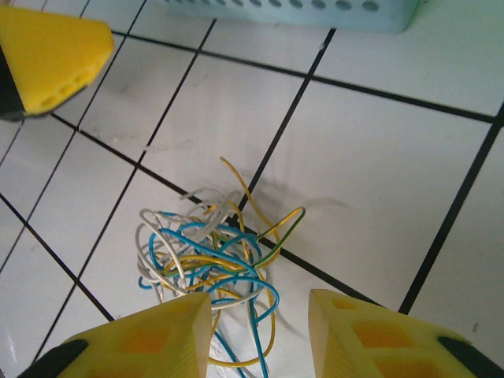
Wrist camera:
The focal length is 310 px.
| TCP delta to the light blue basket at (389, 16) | right: 0.068m, up: 0.083m and forward: 0.112m |
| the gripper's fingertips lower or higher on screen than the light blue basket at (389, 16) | lower |
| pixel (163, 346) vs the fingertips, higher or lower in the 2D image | lower |
